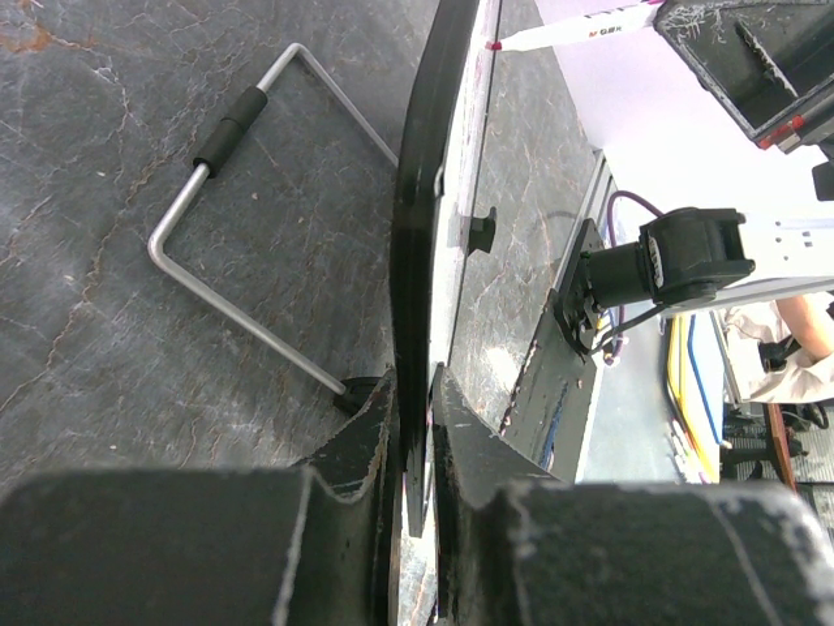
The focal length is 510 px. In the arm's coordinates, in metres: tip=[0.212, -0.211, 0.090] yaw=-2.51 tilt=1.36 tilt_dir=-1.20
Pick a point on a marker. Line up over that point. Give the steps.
Marker: pixel (632, 18)
Where the gripper would land: (248, 414)
Error right in the picture ≈ 0.073 m
Error up in the picture ≈ 0.166 m
Picture right, in the arm's axes = (cos(yaw), sin(yaw)) = (cos(-2.51), sin(-2.51)) = (-0.807, -0.590)
Picture up, in the arm's axes = (-sin(yaw), cos(yaw)) = (0.590, -0.807)
Move = error right * picture right + error up * picture up = 0.073 * (-0.807, -0.590) + 0.166 * (0.590, -0.807) = (0.039, -0.177) m
New position = tip + move = (0.212, -0.211) + (0.039, -0.177) = (0.251, -0.388) m
Distance to move = sqrt(0.039^2 + (-0.177)^2) = 0.181 m
Lined up before the move (within 0.02 m)? 0.181 >= 0.02, so no
